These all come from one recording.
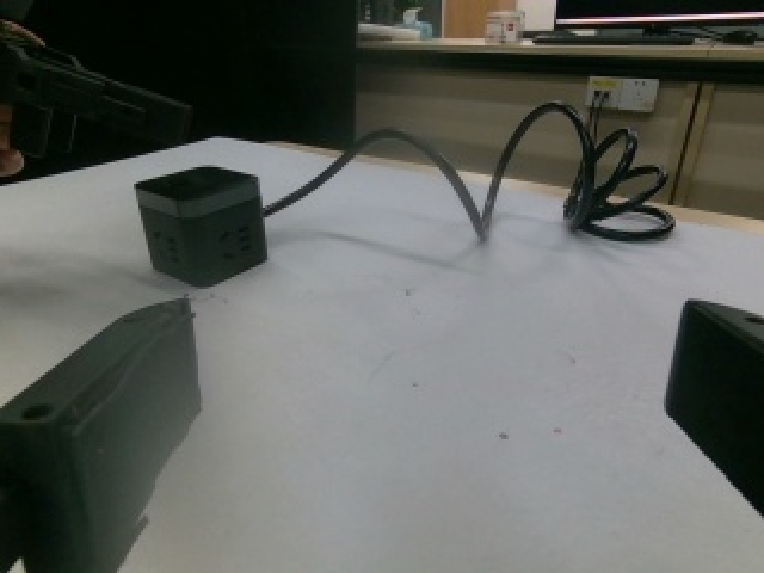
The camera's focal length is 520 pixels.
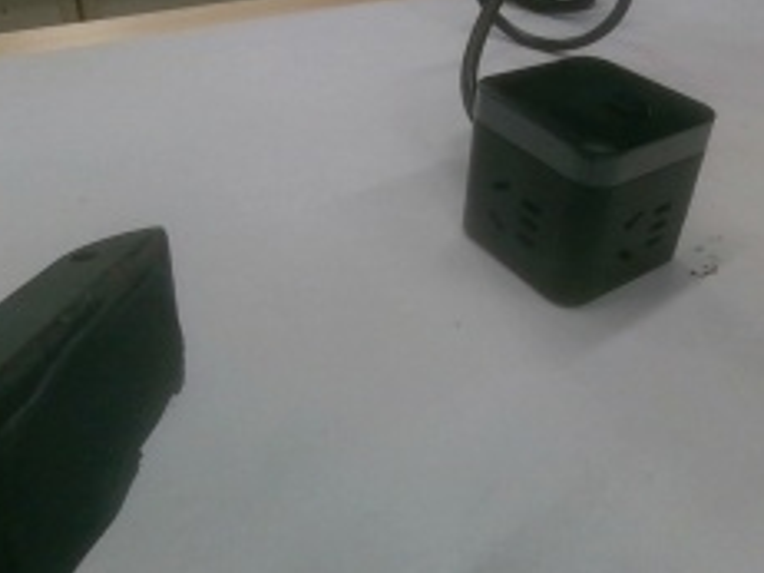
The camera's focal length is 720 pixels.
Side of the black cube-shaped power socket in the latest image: right.
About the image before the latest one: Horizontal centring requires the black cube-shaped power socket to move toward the right.
